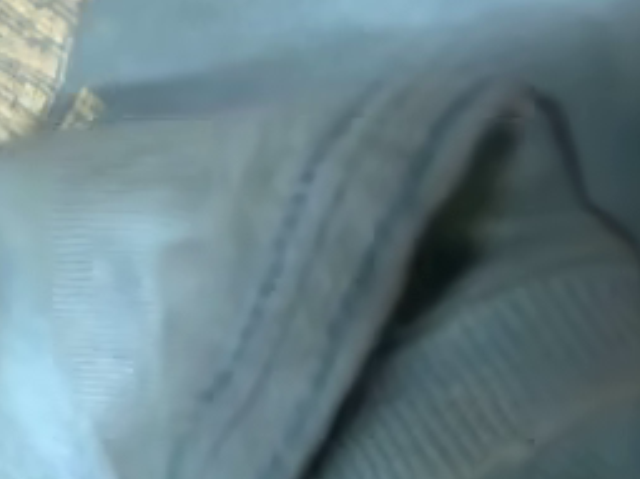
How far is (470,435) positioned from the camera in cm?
7.7

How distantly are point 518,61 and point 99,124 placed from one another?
52 mm

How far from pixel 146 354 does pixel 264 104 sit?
0.105ft

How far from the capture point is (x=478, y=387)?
77 mm

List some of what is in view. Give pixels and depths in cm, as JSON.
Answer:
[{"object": "ribbed collar", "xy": [465, 362], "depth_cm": 7.8}]

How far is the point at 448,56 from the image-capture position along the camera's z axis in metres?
0.091

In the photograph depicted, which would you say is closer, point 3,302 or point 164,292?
point 164,292

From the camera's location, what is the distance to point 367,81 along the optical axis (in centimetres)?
9.2

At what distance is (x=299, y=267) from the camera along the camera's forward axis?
0.261 ft

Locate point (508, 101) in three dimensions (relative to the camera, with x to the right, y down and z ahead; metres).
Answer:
(0.018, -0.014, 0.085)

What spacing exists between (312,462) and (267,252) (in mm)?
21

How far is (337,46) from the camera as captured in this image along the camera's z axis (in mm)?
95

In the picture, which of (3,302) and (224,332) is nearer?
(224,332)

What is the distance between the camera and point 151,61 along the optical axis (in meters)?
0.101

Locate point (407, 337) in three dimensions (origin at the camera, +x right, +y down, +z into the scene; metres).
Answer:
(0.008, 0.009, 0.079)

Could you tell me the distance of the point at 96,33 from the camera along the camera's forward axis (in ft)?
0.335

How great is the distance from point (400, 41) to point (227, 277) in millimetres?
33
